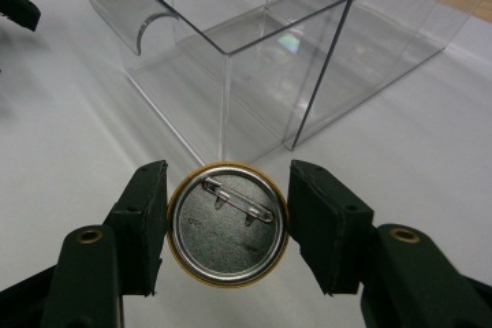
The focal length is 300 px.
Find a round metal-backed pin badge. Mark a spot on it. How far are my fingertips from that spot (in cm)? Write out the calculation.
Where the fingertips would meet: pixel (226, 181), depth ≈ 11.2 cm
Round metal-backed pin badge: pixel (226, 209), depth ≈ 9.5 cm
Forward = object depth - fingertip depth = 9.5 - 11.2 = -1.7 cm
Right of the fingertips ≈ -0.1 cm
Down from the fingertips ≈ 0.8 cm
Straight-line distance = √(forward² + right² + down²) = √((-1.7)² + (-0.1)² + 0.8²) = 1.9 cm
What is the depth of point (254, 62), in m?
0.119
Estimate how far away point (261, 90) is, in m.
0.141
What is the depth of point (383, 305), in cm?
5.8
